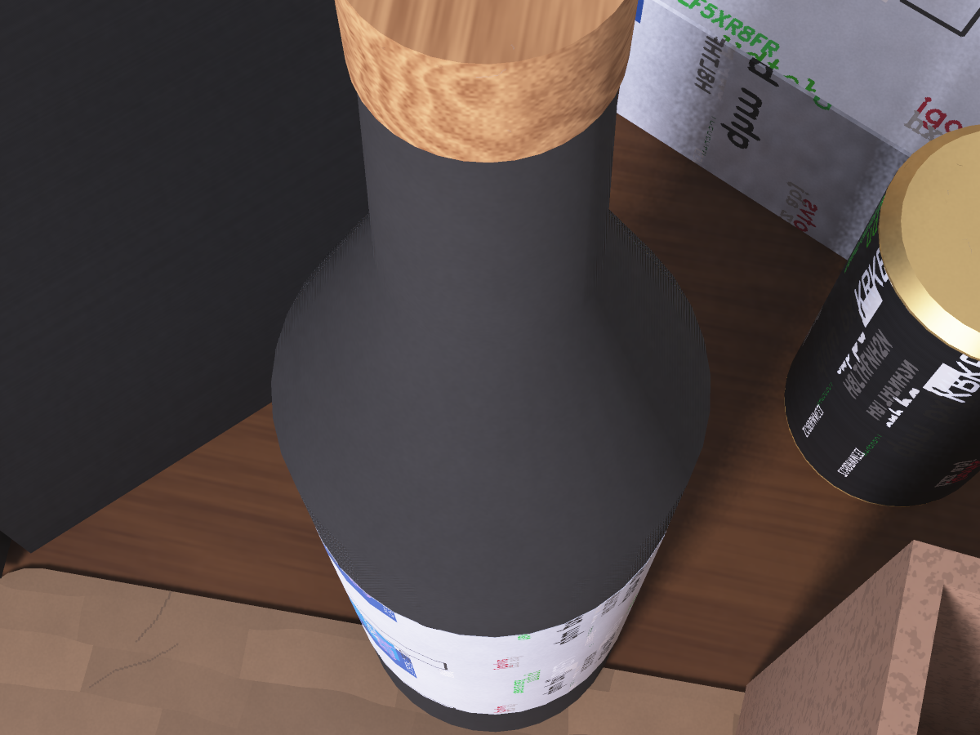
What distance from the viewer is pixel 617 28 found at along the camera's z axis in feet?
0.408

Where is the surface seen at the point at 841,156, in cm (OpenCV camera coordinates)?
(10.6, -6.4, 40.4)

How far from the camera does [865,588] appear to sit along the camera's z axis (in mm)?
266

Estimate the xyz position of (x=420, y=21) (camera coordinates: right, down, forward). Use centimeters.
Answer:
(-0.6, -3.1, 12.0)

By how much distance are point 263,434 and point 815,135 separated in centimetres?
19.5

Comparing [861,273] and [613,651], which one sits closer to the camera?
[861,273]

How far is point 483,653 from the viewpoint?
0.267 m

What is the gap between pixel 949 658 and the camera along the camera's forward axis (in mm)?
277

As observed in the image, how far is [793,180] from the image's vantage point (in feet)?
1.412

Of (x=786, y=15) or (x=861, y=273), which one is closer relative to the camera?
(x=861, y=273)

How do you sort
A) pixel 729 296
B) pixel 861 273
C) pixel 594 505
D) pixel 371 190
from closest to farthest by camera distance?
pixel 371 190, pixel 594 505, pixel 861 273, pixel 729 296

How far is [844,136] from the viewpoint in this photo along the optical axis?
15.58 inches

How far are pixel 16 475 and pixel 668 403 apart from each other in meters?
0.221

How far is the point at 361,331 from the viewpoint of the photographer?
0.190 metres

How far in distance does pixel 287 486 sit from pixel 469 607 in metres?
0.202

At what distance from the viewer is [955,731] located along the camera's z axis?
0.338 meters

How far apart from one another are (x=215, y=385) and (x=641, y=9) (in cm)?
17.3
